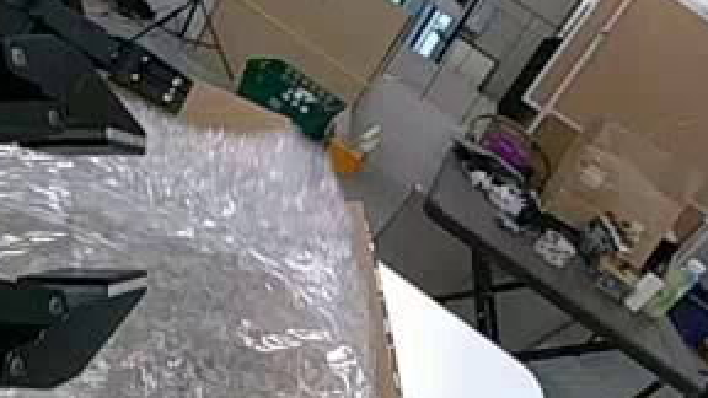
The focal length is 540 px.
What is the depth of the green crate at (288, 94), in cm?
327.3
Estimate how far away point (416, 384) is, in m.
0.53
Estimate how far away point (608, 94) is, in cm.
309.9
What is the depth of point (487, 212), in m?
1.40
